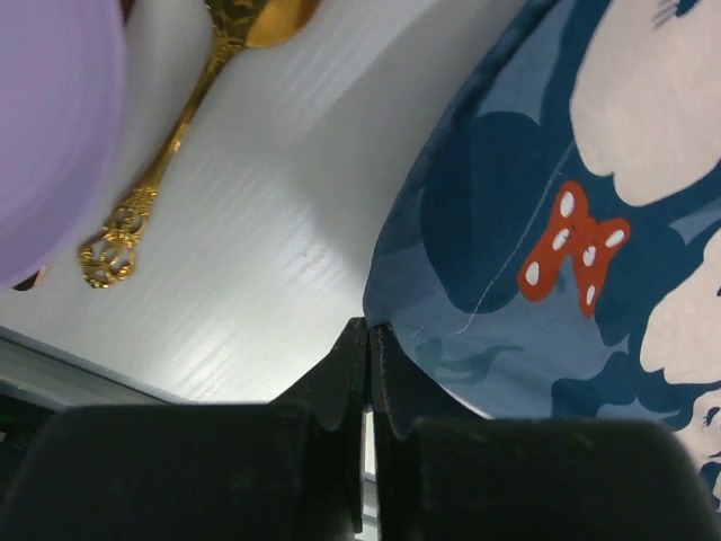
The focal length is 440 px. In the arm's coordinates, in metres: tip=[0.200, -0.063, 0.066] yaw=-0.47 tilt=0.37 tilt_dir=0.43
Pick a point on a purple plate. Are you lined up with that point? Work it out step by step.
Purple plate: at (45, 113)
Going straight down, the gripper lands at: (341, 248)
Gap right in the image ≈ -0.095 m
Gap up in the image ≈ 0.064 m
Image right, in the arm's axes = (cos(yaw), sin(yaw)) = (cos(-0.47), sin(-0.47)) = (0.892, -0.453)
Image up, in the arm's axes = (-sin(yaw), cos(yaw)) = (0.453, 0.892)
Move = gap right * image right + gap up * image up = -0.095 * (0.892, -0.453) + 0.064 * (0.453, 0.892) = (-0.056, 0.100) m
Target = tip + move = (0.200, -0.063) + (-0.056, 0.100) = (0.144, 0.037) m
Length of the move = sqrt((-0.056)^2 + 0.100^2) = 0.115 m
Lined up (within 0.02 m)? 0.115 >= 0.02, so no
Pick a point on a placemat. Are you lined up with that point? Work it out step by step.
Placemat: at (541, 225)
Going straight down, the gripper lands at: (341, 248)
Gap right in the image ≈ 0.088 m
Gap up in the image ≈ 0.006 m
Image right, in the arm's axes = (cos(yaw), sin(yaw)) = (cos(-0.47), sin(-0.47)) = (0.892, -0.453)
Image up, in the arm's axes = (-sin(yaw), cos(yaw)) = (0.453, 0.892)
Move = gap right * image right + gap up * image up = 0.088 * (0.892, -0.453) + 0.006 * (0.453, 0.892) = (0.081, -0.035) m
Target = tip + move = (0.200, -0.063) + (0.081, -0.035) = (0.281, -0.098) m
Length of the move = sqrt(0.081^2 + (-0.035)^2) = 0.088 m
Lined up (within 0.02 m)? 0.088 >= 0.02, so no
